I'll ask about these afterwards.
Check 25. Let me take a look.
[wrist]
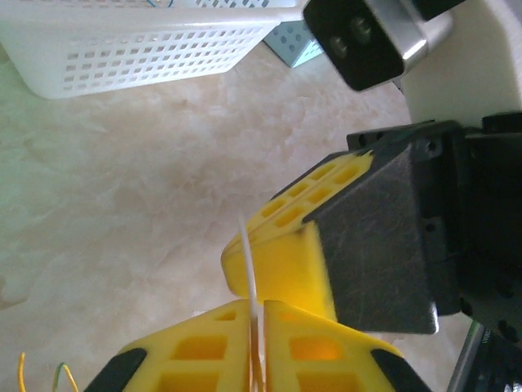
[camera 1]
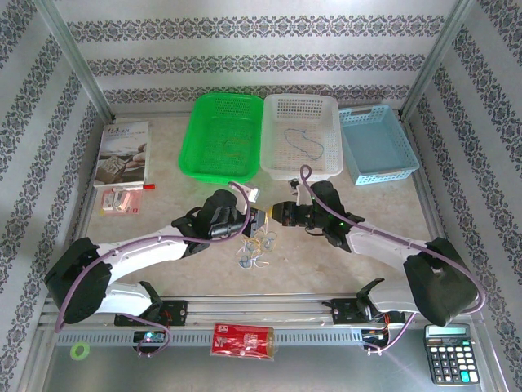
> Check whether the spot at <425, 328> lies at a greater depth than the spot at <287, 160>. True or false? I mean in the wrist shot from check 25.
false
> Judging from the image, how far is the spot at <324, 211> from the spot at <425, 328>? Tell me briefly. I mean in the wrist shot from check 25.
Roughly 5.1 centimetres.
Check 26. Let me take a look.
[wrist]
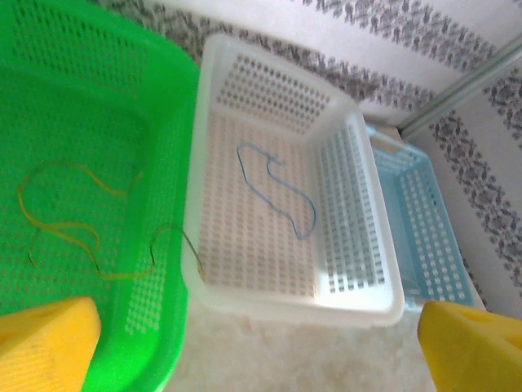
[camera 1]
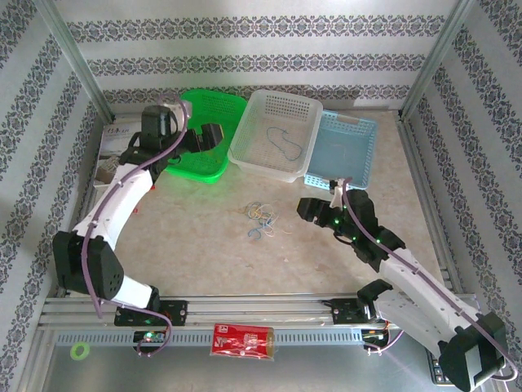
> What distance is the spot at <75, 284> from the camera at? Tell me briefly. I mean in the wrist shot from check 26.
29.6 centimetres.
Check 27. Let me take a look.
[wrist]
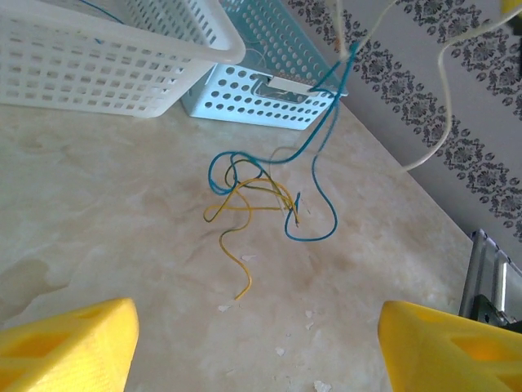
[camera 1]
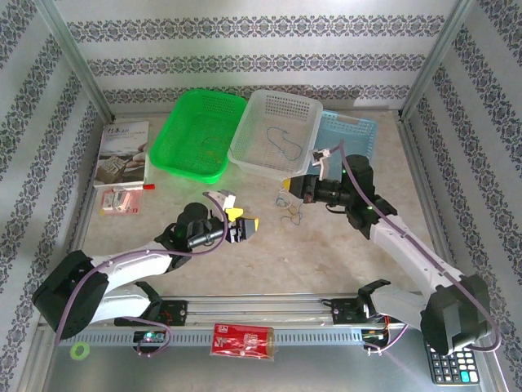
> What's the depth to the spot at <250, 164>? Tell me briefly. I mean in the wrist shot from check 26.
Its depth is about 47.2 centimetres.
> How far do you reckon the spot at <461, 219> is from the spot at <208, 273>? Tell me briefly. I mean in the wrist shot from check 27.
Roughly 58.5 centimetres in a straight line.
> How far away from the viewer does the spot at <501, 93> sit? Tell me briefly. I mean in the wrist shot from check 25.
9.8 centimetres or so.
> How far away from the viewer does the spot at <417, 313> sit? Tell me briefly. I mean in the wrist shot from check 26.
Its depth is about 52.6 centimetres.
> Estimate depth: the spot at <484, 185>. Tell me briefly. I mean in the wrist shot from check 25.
Depth: 9.7 centimetres.
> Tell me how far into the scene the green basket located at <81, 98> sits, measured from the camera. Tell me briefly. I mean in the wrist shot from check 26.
I'd estimate 38.2 centimetres.
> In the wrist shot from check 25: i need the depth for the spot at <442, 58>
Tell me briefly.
Maybe 11.0 centimetres.
